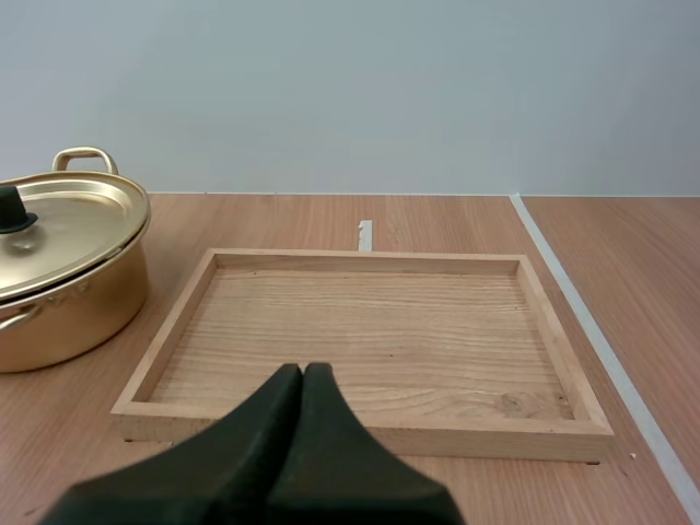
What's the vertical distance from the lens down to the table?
The camera is at 0.218 m.
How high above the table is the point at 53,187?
It's 0.073 m up.
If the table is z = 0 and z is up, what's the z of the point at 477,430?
Its height is 0.022 m.
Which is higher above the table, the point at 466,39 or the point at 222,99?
It's the point at 466,39.
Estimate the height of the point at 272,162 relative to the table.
It's 0.038 m up.
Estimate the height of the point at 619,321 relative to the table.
It's 0.000 m up.
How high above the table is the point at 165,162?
It's 0.038 m up.
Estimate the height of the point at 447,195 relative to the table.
Its height is 0.000 m.
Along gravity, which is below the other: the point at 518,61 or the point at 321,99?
The point at 321,99 is lower.
